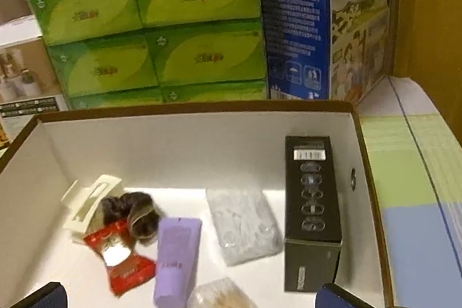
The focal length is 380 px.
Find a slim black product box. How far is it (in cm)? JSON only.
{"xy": [312, 248], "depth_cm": 25.2}
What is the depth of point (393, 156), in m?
0.396
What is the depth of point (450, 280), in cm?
27.3
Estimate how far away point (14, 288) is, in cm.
33.4
